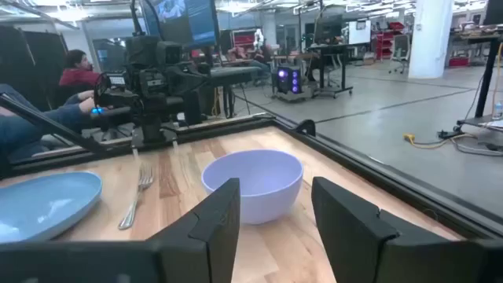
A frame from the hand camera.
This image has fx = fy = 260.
remaining end effector advance to the bowl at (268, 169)	0.30 m
